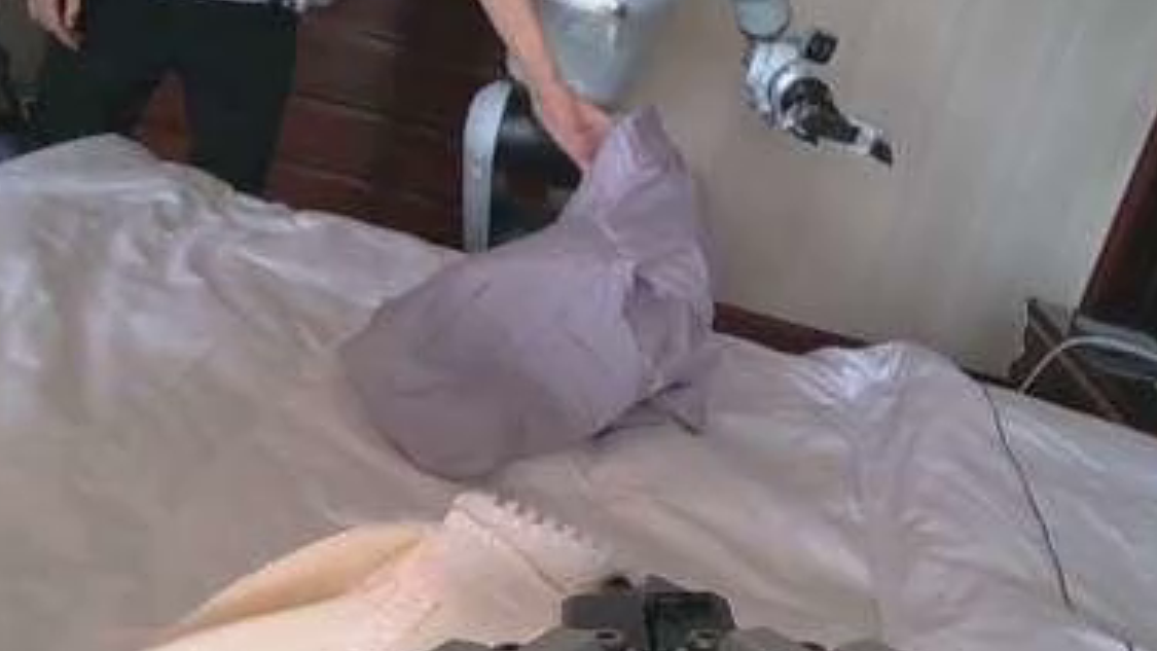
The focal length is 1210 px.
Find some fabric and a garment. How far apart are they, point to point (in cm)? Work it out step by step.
Fabric: at (519, 396), depth: about 123.1 cm
Garment: at (232, 50), depth: about 184.7 cm
Gap across the image: about 68.5 cm
Depth gap = 184.7 - 123.1 = 61.6 cm
Distance = sqrt(gap across the image^2 + depth gap^2) = sqrt(68.5^2 + 61.6^2) = 92.1 cm
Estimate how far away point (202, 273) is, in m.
1.326
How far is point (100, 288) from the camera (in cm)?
121.1
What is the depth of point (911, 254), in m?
3.535
